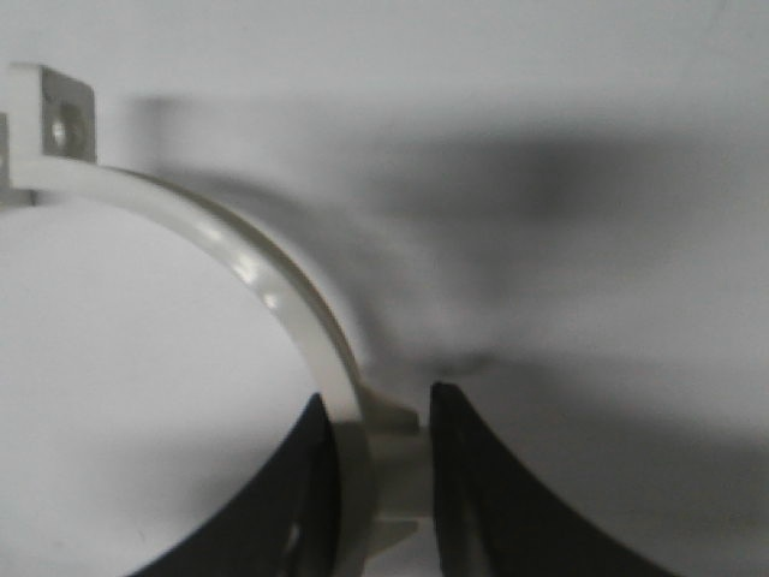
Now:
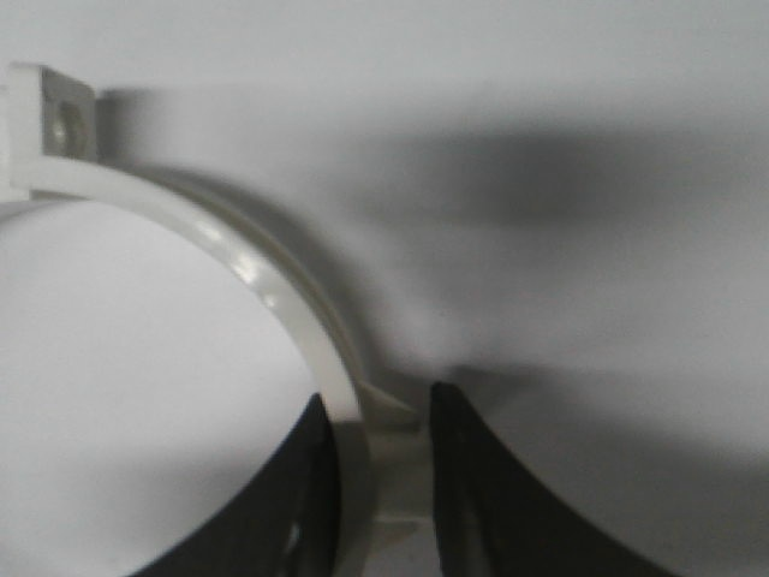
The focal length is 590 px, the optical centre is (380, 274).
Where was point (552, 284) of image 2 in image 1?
[451, 296]
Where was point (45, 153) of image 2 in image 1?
moved
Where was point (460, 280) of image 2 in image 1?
[371, 292]
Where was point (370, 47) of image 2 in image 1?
[291, 84]
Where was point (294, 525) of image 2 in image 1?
on the gripper
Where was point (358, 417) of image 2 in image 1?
on the gripper
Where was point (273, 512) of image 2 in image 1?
on the gripper
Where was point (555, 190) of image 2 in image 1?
[454, 213]
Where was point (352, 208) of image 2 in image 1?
[275, 226]
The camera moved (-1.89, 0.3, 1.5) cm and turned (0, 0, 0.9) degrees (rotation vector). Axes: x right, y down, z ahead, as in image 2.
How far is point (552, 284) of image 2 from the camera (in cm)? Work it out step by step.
Same point in image 1: (451, 296)
Lens distortion: small
Corrected for the turn = (451, 296) rotated by (0, 0, -0.9) degrees = (451, 295)
Shift in x = 451 − 552 = -101 px
Pixels from centre = 451 − 380 = 71 px
Depth = (focal length × move right − pixels from centre × move ahead) ÷ shift = (590 × (-1.89) − 71 × 1.5) ÷ (-101) = (-1115.1 − 106.5) ÷ (-101) = -1221.6 ÷ (-101) = 12.1 cm
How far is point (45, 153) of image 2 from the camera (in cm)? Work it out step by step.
Same point in image 1: it moved, so can't triangulate
Depth ≈ 10.1 cm
